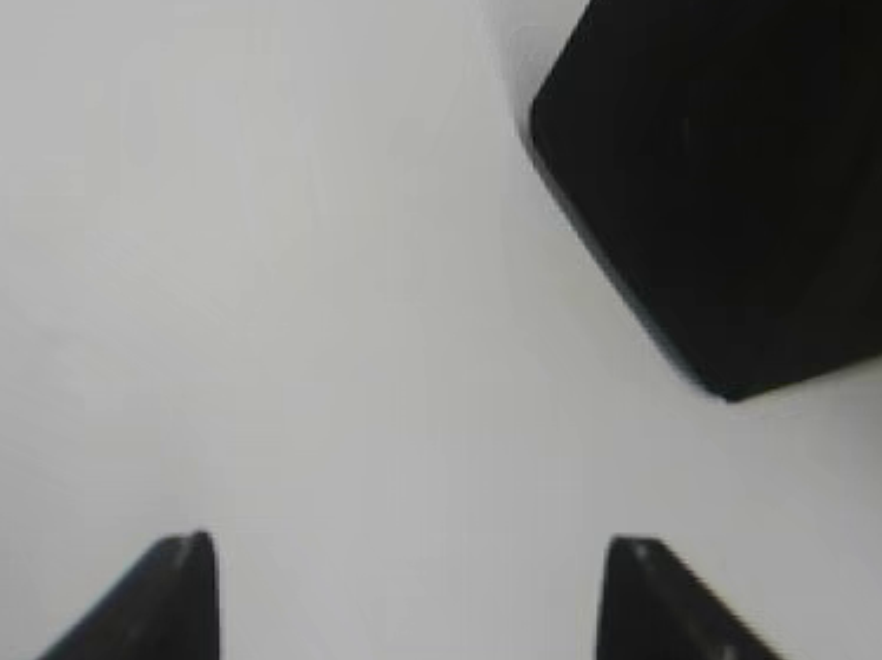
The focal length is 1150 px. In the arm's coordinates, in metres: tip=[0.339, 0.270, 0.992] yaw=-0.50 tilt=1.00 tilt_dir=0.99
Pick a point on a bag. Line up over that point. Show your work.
Bag: at (812, 88)
Spot straight below the gripper: below the image
Error right in the image ≈ 0.135 m
Error up in the image ≈ 0.215 m
Image right, in the arm's axes = (cos(yaw), sin(yaw)) = (cos(-0.50), sin(-0.50)) = (0.878, -0.479)
Image up, in the arm's axes = (-sin(yaw), cos(yaw)) = (0.479, 0.878)
Move = error right × image right + error up × image up = 0.135 × (0.878, -0.479) + 0.215 × (0.479, 0.878) = (0.222, 0.124) m
New position = tip + move = (0.339, 0.270) + (0.222, 0.124) = (0.561, 0.394) m
Distance to move = √(0.222² + 0.124²) = 0.254 m
Lined up before the move (within 0.02 m)? 0.254 ≥ 0.02, so no
